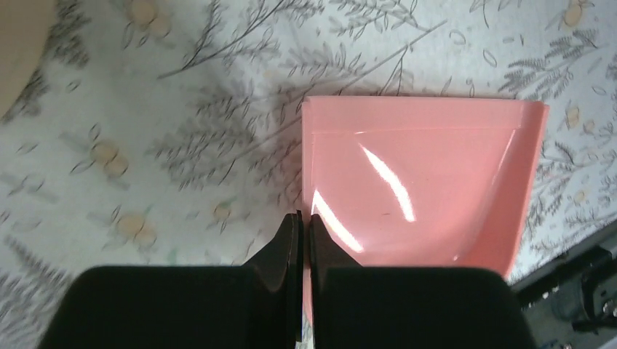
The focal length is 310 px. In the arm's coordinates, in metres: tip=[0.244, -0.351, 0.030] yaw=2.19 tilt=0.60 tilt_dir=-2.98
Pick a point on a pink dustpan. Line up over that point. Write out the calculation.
Pink dustpan: at (418, 163)
Spot straight below the gripper: (294, 200)
Error right in the picture ≈ 0.070 m
Error up in the picture ≈ 0.016 m
Picture right, in the arm's axes = (cos(yaw), sin(yaw)) = (cos(2.19), sin(2.19)) = (-0.580, 0.814)
Picture up, in the arm's axes = (-sin(yaw), cos(yaw)) = (-0.814, -0.580)
Move = error right * picture right + error up * picture up = 0.070 * (-0.580, 0.814) + 0.016 * (-0.814, -0.580) = (-0.054, 0.048) m
Goal = tip + move = (0.244, -0.351) + (-0.054, 0.048) = (0.190, -0.303) m
Length of the move = sqrt((-0.054)^2 + 0.048^2) = 0.072 m
Already lined up (within 0.02 m)? 0.072 >= 0.02, so no
